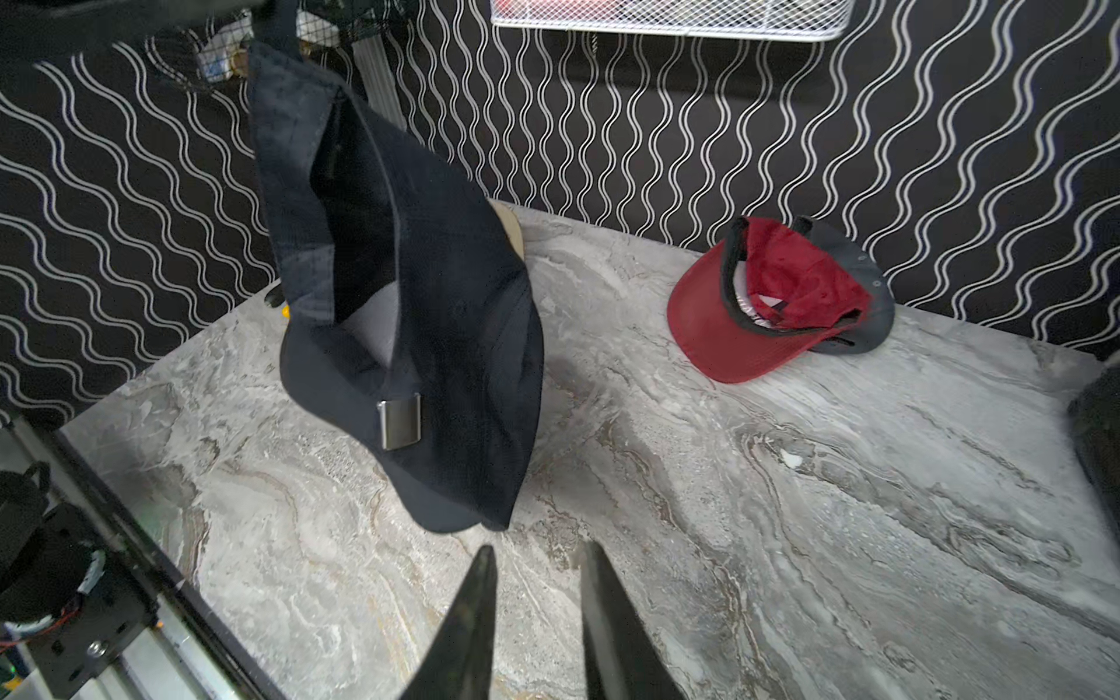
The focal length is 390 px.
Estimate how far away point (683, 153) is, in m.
0.611
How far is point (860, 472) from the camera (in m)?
0.404
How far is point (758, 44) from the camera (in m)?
0.489
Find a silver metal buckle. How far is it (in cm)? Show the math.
Location: (398, 412)
Endpoints: (398, 399), (403, 446)
Span in the image = √((403 - 398)² + (446 - 399)²) = 47 px
Physical span ≈ 2.1 cm
Depth = focal length · physical span / span in the image = 390 · 2.1 / 47 = 17.4 cm
